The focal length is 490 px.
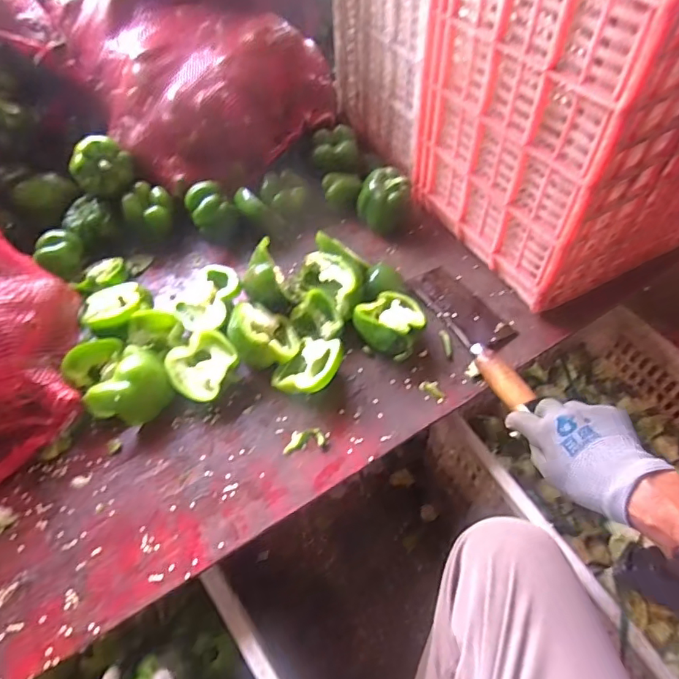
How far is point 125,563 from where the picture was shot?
18.89 inches

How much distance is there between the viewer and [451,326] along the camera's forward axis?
658 millimetres

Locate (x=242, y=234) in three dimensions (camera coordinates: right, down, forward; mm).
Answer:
(-149, -162, 760)

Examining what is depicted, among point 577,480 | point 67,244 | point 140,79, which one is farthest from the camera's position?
point 140,79

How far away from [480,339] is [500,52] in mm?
335

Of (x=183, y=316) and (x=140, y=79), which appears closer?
(x=183, y=316)

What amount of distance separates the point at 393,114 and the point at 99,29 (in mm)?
545

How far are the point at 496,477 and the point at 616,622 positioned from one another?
0.608 feet

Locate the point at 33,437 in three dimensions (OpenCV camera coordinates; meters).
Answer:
(-0.337, 0.108, 0.541)

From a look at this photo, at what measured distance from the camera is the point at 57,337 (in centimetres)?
57.6

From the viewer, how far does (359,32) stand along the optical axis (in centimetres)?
82.4

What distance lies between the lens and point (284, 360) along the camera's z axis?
597 mm

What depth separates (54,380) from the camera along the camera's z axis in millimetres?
542

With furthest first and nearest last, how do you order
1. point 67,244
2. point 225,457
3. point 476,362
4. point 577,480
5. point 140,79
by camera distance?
point 140,79, point 67,244, point 476,362, point 225,457, point 577,480

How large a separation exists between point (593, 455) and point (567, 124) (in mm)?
339

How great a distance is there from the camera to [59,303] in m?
0.58

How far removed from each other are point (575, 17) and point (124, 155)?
24.12 inches

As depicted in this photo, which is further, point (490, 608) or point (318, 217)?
point (318, 217)

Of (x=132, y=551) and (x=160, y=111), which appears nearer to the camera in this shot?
(x=132, y=551)

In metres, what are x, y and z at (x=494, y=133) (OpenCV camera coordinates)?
(0.191, -0.253, 0.604)

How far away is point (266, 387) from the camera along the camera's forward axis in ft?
1.98

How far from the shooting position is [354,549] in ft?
2.72

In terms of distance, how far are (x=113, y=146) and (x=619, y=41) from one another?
0.66 meters
